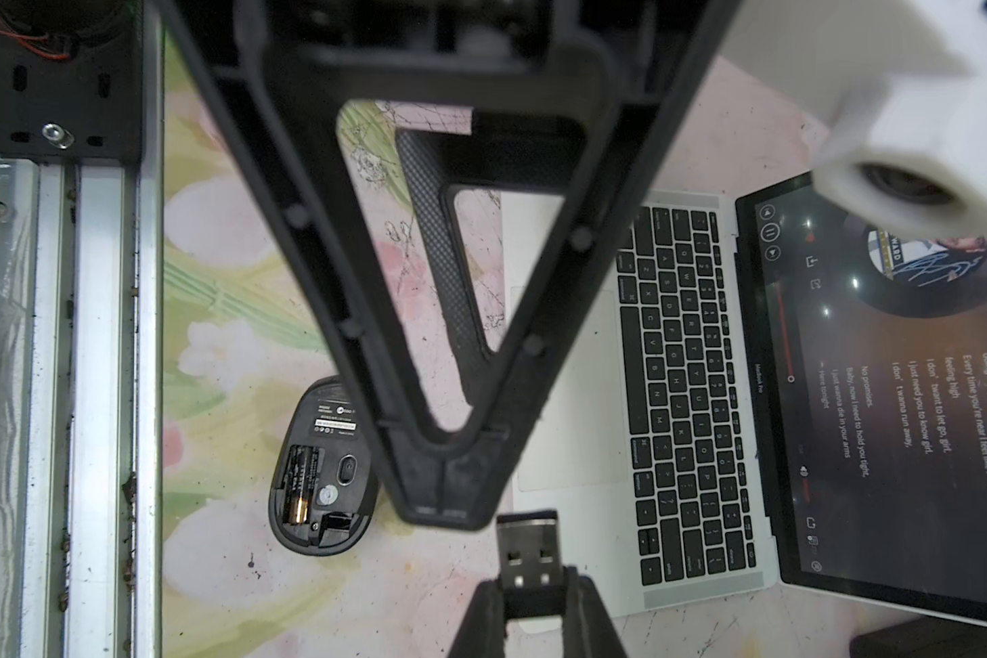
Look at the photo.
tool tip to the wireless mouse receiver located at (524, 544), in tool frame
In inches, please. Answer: left by 0.1 / up by 0.6 / forward by 0.0
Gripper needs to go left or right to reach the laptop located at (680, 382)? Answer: right
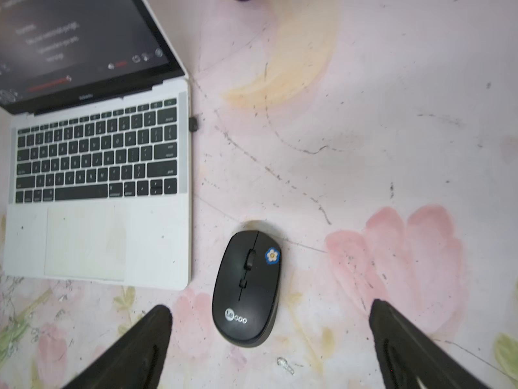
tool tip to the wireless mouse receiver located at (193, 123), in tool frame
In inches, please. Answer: left by 3.3 / up by 1.7 / forward by 7.0
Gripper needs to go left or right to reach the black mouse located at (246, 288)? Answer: left
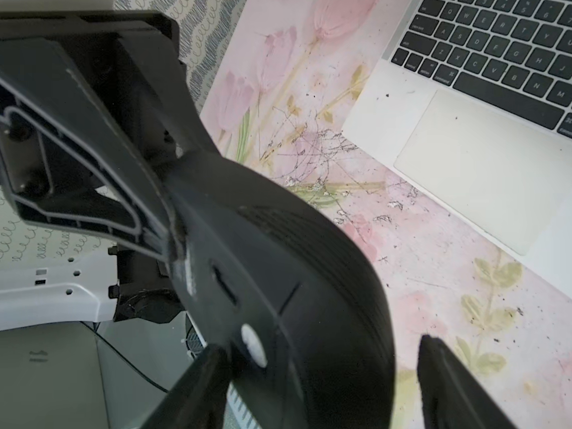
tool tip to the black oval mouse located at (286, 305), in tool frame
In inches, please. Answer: left by 0.3 / up by 1.4 / back by 0.6
